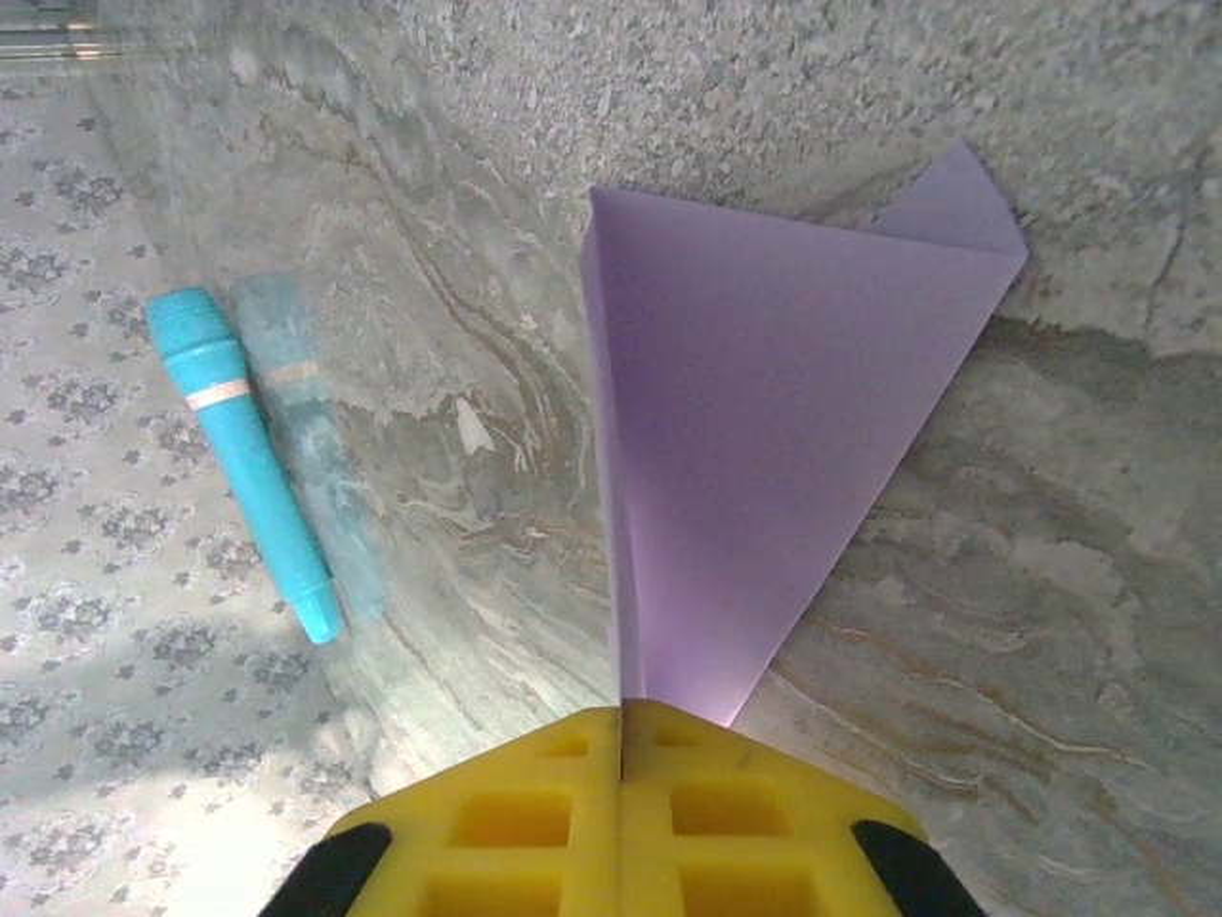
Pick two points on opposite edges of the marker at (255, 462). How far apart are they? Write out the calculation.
True size ≈ 23.3 cm
Endpoints: (171, 293), (339, 629)
Size in pixels = √((339 − 171)² + (629 − 293)²) = 376 px
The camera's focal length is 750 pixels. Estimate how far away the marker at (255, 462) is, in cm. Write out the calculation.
Depth = focal length × true size ÷ size in pixels = 750 × 23.3 ÷ 376 = 46.5 cm
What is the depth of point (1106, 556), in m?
0.09
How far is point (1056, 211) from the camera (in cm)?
7.8
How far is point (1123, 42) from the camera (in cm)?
6.9
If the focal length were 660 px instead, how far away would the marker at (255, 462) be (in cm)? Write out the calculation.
Depth = focal length × true size ÷ size in pixels = 660 × 23.3 ÷ 376 = 40.9 cm
